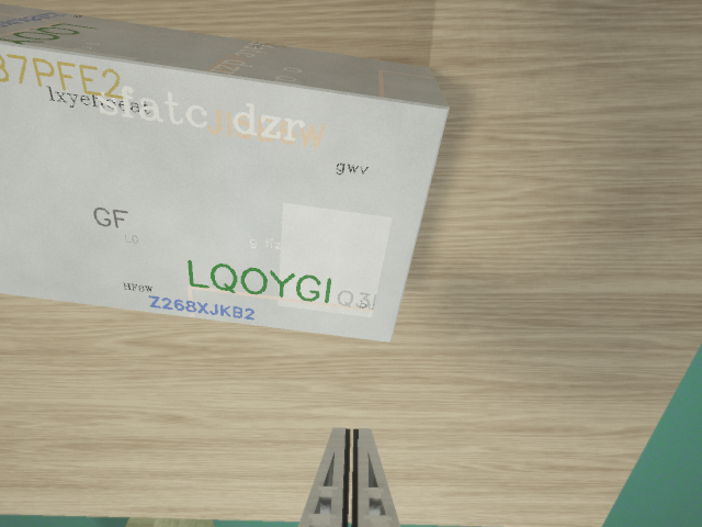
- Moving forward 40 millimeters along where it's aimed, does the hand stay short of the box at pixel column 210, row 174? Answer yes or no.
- yes
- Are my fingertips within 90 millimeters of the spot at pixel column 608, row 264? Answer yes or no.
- no
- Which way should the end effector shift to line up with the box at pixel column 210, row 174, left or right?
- left
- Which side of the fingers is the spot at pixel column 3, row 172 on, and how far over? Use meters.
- 0.14 meters left
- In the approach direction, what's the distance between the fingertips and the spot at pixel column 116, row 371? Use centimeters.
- 16 centimeters
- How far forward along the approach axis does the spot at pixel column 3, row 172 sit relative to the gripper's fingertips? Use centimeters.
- 8 centimeters
